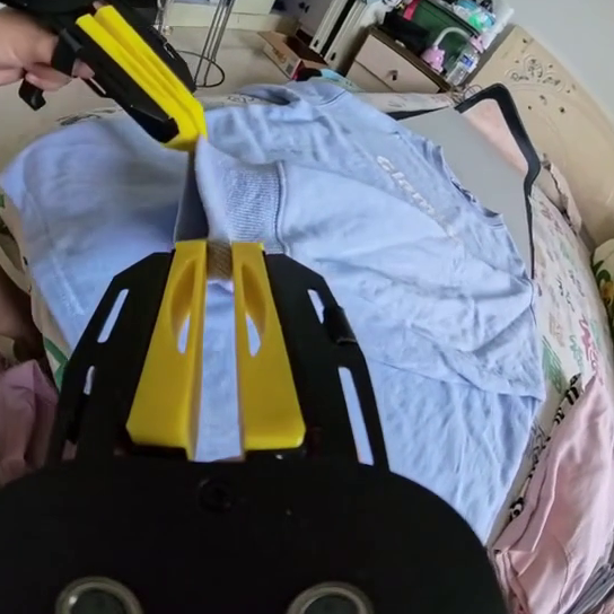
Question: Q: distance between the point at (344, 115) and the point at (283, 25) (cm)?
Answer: Best guess: 236.9 centimetres.

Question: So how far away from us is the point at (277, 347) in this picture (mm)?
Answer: Around 81 millimetres.

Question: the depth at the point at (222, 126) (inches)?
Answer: Roughly 11.6 inches.

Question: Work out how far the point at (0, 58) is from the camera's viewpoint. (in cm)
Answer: The camera is 7.7 centimetres from the point at (0, 58).

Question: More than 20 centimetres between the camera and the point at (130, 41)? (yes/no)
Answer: No.

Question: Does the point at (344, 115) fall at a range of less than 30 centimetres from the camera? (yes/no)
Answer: No.

